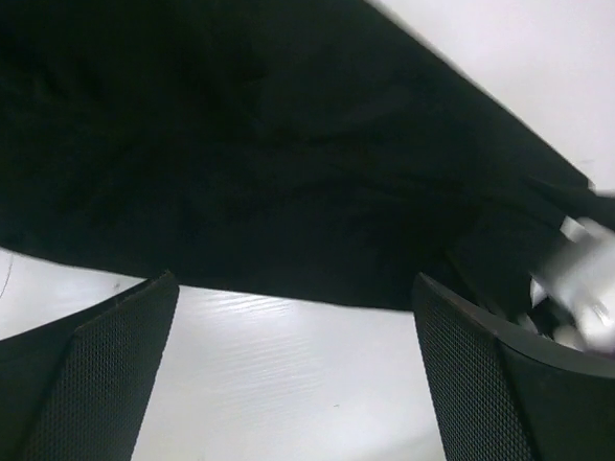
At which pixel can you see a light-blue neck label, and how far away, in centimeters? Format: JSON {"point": null, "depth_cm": null}
